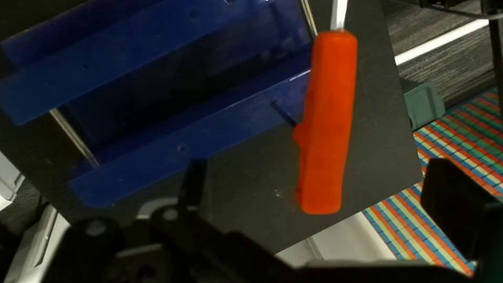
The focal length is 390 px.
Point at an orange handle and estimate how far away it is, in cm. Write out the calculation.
Position in the image: (323, 129)
Edges: (311, 213), (335, 31)
Apparent size = sqrt((335 - 311)^2 + (213 - 31)^2) = 184 px
Physical size: about 7.6 cm
Distance from the camera = focal length * physical size / apparent size = 390 * 7.6 / 184 = 16.1 cm
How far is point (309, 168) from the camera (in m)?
0.16
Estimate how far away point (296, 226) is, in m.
0.41
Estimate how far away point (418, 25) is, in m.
1.26
